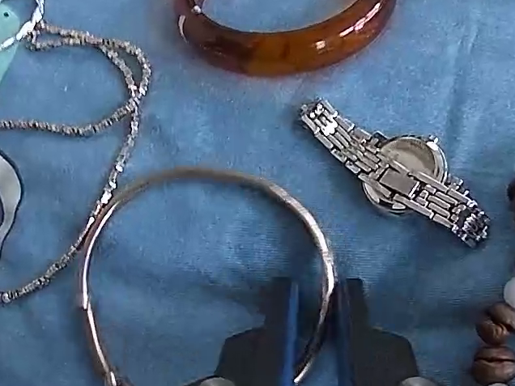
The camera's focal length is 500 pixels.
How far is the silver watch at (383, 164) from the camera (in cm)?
13.3
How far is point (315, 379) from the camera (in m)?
0.106
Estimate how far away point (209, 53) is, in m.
0.153
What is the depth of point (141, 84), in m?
0.152
